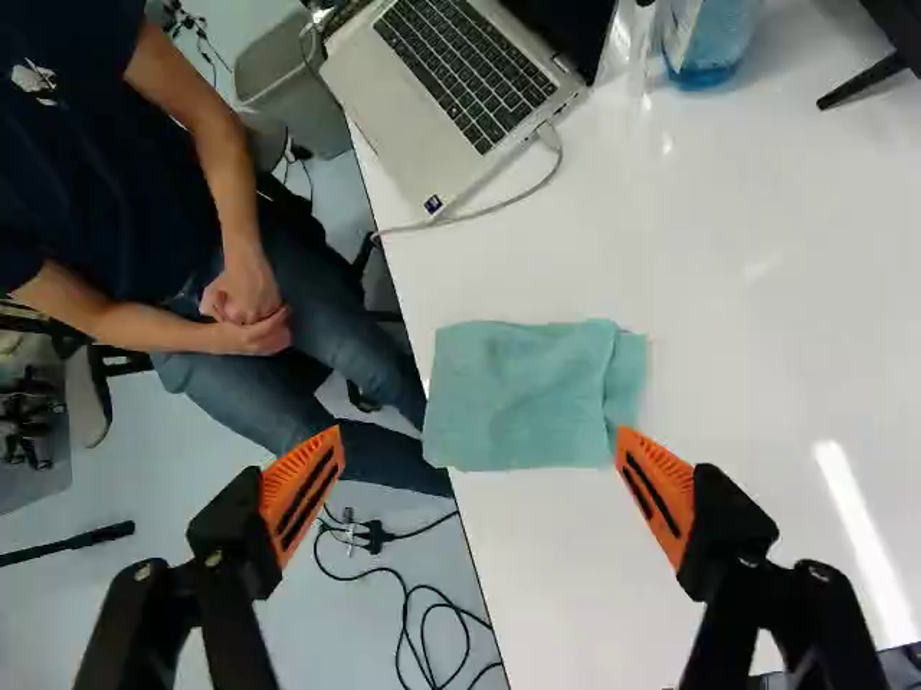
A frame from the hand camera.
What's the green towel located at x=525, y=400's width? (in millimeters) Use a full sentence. Measured across, the green towel located at x=525, y=400 comes to 131 millimeters.
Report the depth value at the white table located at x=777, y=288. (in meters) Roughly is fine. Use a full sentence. The white table located at x=777, y=288 appears at a camera distance of 0.29 meters.
